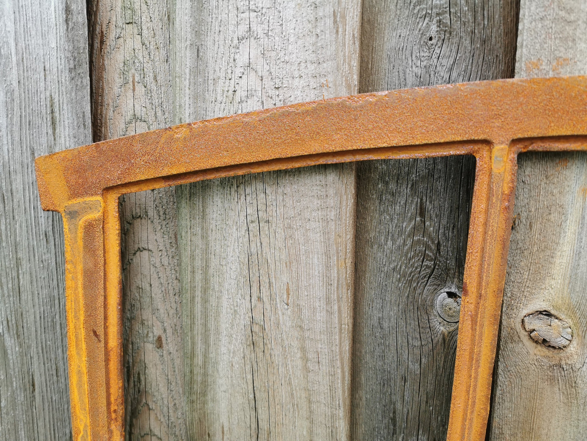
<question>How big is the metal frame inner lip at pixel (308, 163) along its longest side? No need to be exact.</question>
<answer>24 centimeters</answer>
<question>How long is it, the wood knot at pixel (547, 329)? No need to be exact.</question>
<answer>3 centimeters</answer>
